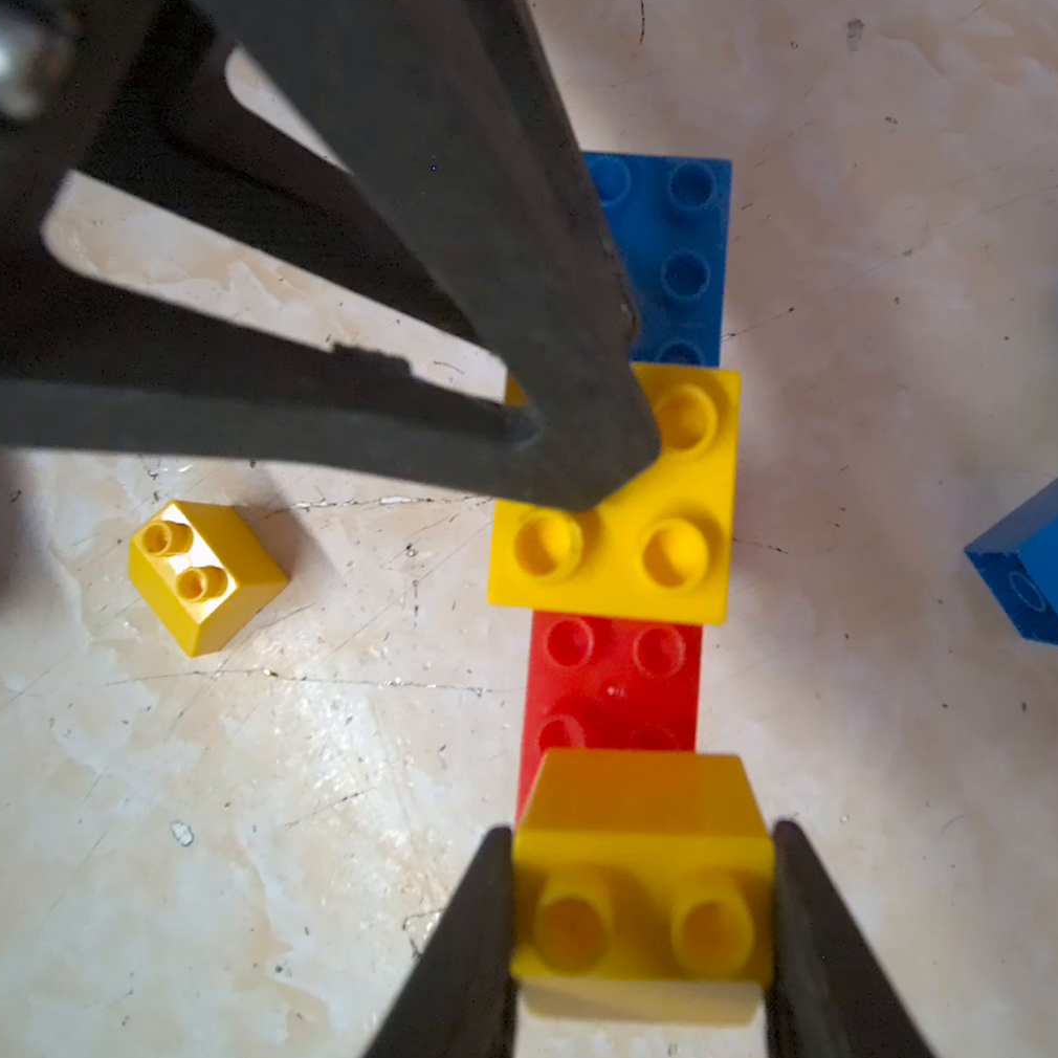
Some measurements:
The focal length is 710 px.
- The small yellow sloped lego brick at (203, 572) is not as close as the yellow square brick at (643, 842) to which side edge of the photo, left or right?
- right
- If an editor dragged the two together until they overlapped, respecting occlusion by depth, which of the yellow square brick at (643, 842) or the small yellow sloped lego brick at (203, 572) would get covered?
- the small yellow sloped lego brick
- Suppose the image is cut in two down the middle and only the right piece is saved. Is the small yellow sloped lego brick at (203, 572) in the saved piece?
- no
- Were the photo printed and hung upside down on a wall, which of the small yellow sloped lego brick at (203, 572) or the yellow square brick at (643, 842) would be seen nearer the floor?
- the small yellow sloped lego brick
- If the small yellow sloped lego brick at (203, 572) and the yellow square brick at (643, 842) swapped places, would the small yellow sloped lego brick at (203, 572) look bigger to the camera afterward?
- yes
